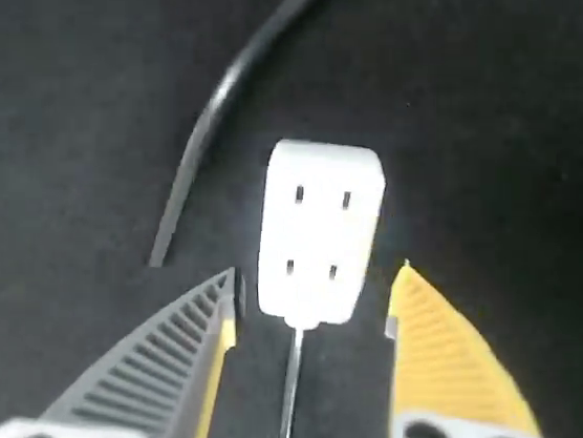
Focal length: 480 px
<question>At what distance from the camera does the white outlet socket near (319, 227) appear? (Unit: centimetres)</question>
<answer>Looks like 12.0 centimetres.</answer>
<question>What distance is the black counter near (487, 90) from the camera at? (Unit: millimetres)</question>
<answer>The depth is 140 millimetres.</answer>
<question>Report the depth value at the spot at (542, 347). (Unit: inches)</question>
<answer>6.7 inches from the camera.</answer>
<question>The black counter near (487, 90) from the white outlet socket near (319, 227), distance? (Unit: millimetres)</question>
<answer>That's roughly 66 millimetres.</answer>
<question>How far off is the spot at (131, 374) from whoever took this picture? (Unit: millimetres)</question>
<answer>I'd say 89 millimetres.</answer>
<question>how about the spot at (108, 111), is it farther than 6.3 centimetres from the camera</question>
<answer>Yes.</answer>
